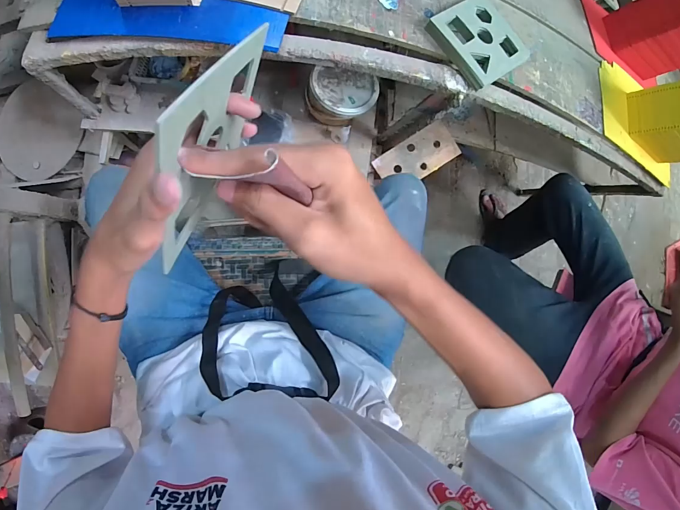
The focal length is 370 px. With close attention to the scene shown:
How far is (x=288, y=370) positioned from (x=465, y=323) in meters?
0.214

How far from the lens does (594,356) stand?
1.867 ft

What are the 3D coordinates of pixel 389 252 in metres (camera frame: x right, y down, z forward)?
(0.028, -0.002, 0.208)

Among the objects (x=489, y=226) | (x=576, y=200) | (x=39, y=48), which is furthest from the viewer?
(x=489, y=226)

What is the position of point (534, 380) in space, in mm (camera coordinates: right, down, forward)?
(172, 100, 276)

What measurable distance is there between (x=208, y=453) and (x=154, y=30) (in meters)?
0.502

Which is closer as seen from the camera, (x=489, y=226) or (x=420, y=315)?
(x=420, y=315)

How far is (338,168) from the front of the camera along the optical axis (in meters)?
0.186

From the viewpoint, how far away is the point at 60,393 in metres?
0.217

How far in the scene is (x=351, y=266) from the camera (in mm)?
200

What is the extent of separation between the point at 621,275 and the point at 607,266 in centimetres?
4.2

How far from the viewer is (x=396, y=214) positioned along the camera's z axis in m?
0.559

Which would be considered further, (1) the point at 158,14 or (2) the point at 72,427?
(1) the point at 158,14

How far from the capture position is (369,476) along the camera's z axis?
20.3cm

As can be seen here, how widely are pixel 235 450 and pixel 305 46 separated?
48.1cm

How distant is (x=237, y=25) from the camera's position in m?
0.407

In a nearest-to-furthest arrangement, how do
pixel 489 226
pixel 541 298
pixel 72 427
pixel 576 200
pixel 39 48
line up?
pixel 72 427 < pixel 39 48 < pixel 541 298 < pixel 576 200 < pixel 489 226

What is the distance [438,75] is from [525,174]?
0.903 m

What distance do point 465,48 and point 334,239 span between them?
1.423ft

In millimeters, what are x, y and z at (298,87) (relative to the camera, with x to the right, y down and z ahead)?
(-76, -363, 740)

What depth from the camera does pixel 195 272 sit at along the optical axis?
19.01 inches

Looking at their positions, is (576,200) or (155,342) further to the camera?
(576,200)

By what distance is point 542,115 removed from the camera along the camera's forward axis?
0.538 m
